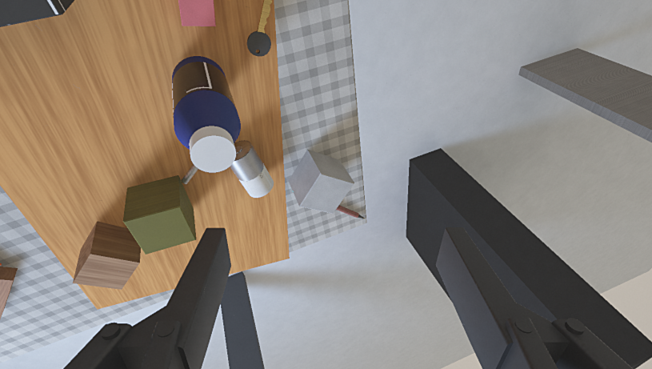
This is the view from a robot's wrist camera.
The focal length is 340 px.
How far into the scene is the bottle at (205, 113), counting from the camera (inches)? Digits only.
9.3
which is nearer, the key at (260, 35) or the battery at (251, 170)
key
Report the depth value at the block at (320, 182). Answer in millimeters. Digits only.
384
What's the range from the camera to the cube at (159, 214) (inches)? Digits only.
13.1
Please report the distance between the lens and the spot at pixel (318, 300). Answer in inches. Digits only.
82.7
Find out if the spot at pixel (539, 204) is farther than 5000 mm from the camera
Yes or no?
no
